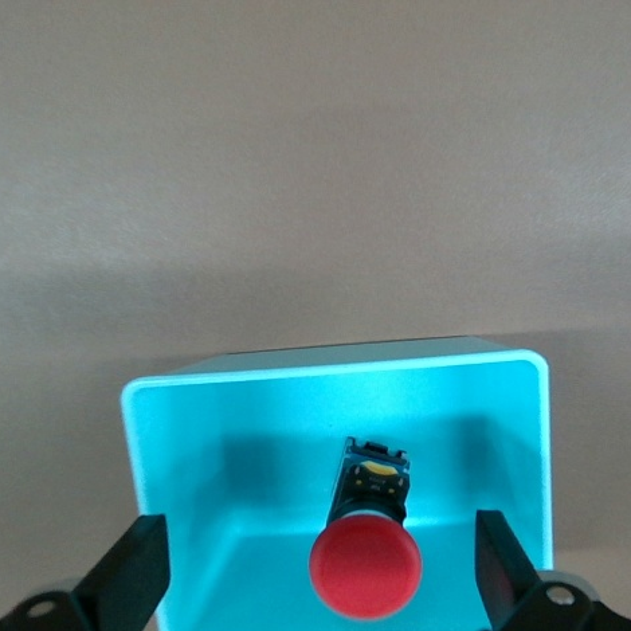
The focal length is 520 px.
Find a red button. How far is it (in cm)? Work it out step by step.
Location: (367, 560)
Edges: (310, 567), (420, 567)
Apparent size = 420 − 310 = 110 px
Physical size ≈ 3.7 cm
Distance from the camera = focal length × physical size / apparent size = 520 × 3.7 / 110 = 17.5 cm
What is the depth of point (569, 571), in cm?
25.7
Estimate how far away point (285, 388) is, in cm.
24.6
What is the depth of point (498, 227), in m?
0.233
